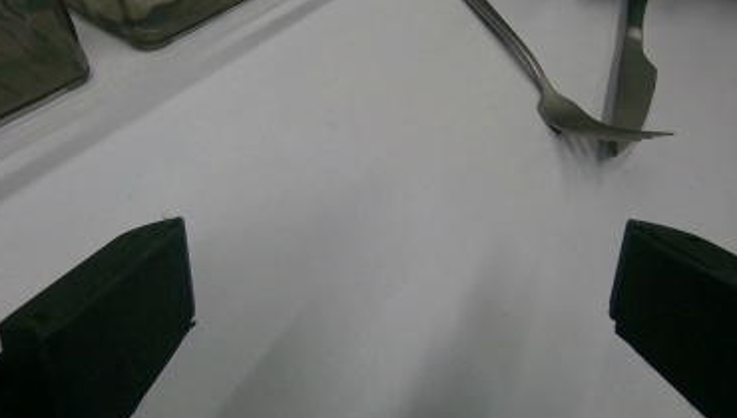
Input: distance from camera to the spot at pixel (441,146), in inches?
Output: Roughly 7.3 in.
Input: Determine whether the spot at pixel (138,345) or the spot at pixel (22,146) is closer to the camera.
Output: The spot at pixel (138,345).
Input: Find the distance between the spot at pixel (166,289) and the camera. (in inches)
Output: Roughly 3.1 in.
Input: I need the actual distance from the spot at pixel (22,146) to the spot at pixel (60,104), not the on-screen one. (in inches)
Output: Roughly 0.9 in.
Input: Depth to the spot at pixel (94,411), please. (in inches)
Output: Roughly 2.4 in.
Input: Compare the spot at pixel (60,104) with the spot at pixel (692,411): which one is closer to the camera?
Output: The spot at pixel (692,411).
Input: What is the distance between the spot at pixel (94,411) and the spot at pixel (138,345), measured point to point, in inches?
Output: Roughly 0.5 in.
